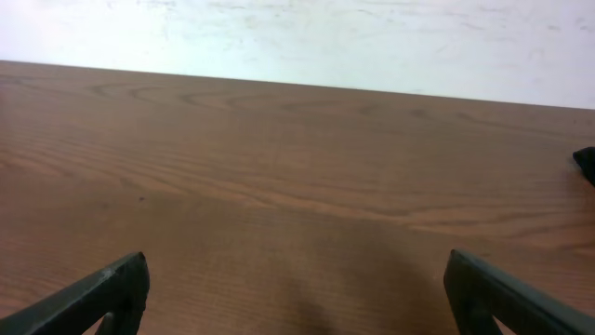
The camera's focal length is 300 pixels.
What's the camera depth reading for the spot at (228, 306)? I need it in millimetres. Answer in a sentence. -> I'd say 248 mm.
Estimate the camera's range to the spot at (352, 261). I need it in millimetres. Answer in a sentence. -> It's roughly 283 mm from the lens.
closest to cam between the spot at (516, 148) and the spot at (160, 196)? Answer in a sentence. -> The spot at (160, 196) is closest.
Give me the depth of the spot at (28, 256). I need it in millimetres. Answer in a sentence. -> That's 285 mm.
What depth would a depth sensor at the camera report for the spot at (554, 258)? I need it in millimetres. Answer in a sentence. -> I'd say 285 mm.
For this image, determine the depth of the spot at (310, 239). I need it in millimetres. Tell me briefly. -> 304 mm, roughly.
